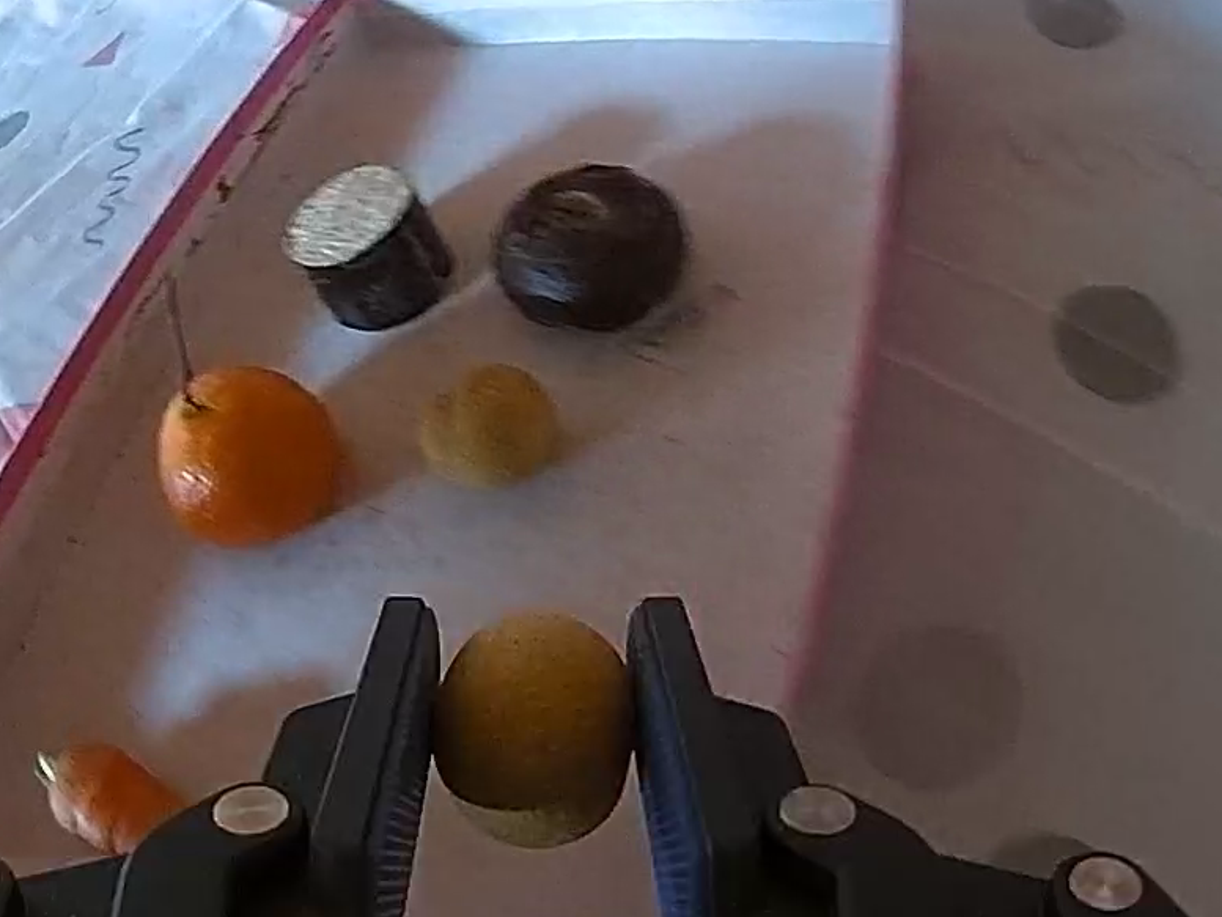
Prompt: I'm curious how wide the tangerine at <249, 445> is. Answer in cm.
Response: About 4.0 centimetres.

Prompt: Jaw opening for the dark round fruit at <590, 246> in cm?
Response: About 4.3 centimetres.

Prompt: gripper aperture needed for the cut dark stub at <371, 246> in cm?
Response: About 3.3 centimetres.

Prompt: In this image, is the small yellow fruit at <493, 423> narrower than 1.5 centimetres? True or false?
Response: False.

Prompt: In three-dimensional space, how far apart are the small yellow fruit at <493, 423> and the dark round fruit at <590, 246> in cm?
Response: About 4.7 centimetres.

